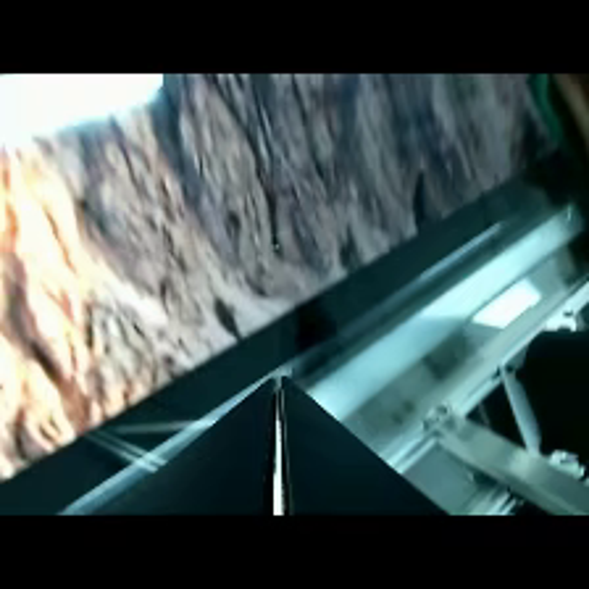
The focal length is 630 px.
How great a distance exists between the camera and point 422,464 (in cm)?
59.3

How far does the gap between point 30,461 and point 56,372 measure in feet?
0.22

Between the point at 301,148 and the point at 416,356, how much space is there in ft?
0.76

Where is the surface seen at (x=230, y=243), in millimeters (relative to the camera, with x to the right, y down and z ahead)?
(-38, -53, 549)

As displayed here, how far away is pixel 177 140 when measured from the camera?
1.715 feet

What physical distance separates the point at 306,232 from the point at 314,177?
55 millimetres

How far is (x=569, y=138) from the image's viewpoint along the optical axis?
2.519ft

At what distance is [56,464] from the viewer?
46.3 cm

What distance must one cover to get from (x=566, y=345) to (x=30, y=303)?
53.3 centimetres

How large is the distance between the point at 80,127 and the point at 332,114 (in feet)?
0.83

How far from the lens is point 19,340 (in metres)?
0.45

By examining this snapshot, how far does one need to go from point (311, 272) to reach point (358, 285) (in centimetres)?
6.0

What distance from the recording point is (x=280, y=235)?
22.83 inches

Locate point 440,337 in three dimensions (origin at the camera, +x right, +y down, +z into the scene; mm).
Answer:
(170, 34, 645)

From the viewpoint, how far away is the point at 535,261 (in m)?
0.74

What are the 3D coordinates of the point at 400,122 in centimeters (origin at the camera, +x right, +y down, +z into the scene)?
(13.5, -19.4, 67.3)

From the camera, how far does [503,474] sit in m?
0.51

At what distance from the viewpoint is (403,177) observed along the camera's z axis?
0.67 m

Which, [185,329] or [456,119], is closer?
[185,329]

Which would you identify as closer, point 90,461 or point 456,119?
point 90,461
